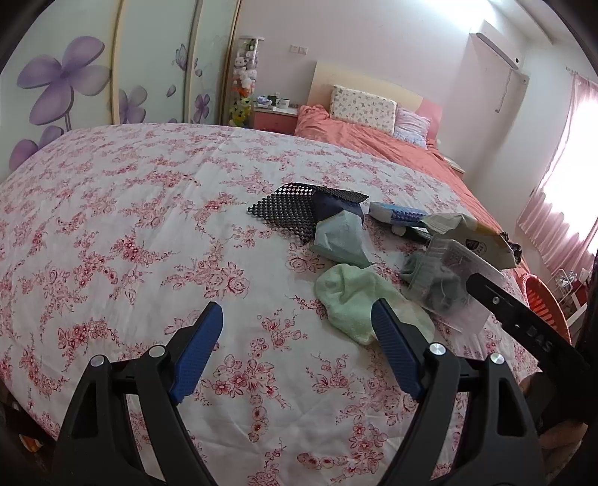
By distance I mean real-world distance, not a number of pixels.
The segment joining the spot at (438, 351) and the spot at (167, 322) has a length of 162 millimeters.
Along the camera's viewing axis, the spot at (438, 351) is 64 millimeters out.
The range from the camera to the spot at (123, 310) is 133 millimeters.
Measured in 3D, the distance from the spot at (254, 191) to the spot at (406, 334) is 246 millimeters.
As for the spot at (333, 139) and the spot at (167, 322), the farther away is the spot at (333, 139).
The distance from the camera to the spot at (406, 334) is 77 millimeters.
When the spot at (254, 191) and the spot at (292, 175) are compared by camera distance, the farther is the spot at (292, 175).
